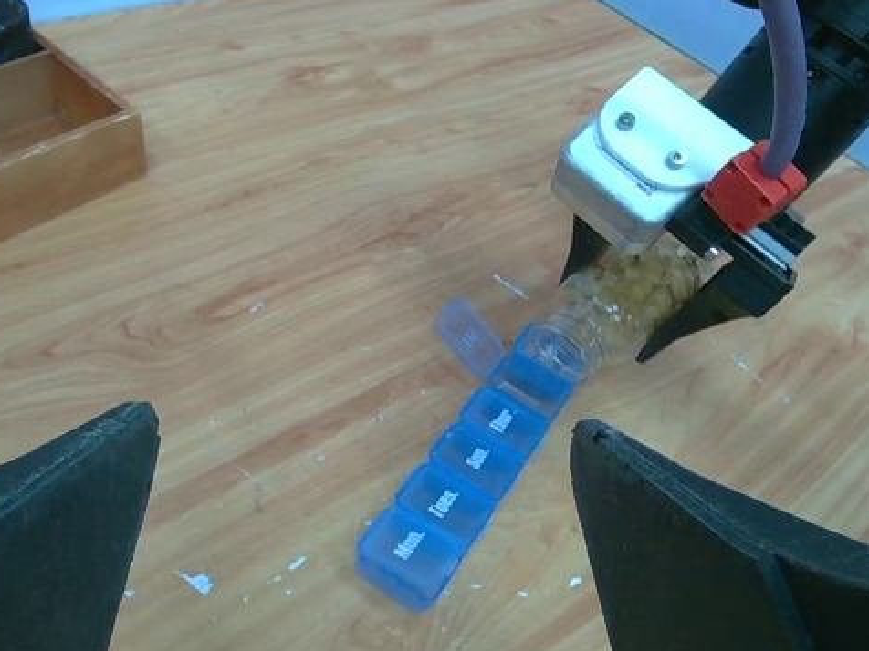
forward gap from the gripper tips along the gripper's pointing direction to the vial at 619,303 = 15.4 cm.
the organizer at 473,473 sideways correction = Right by 4.8 cm.
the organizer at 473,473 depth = 32.5 cm.
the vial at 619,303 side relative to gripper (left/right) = Right.
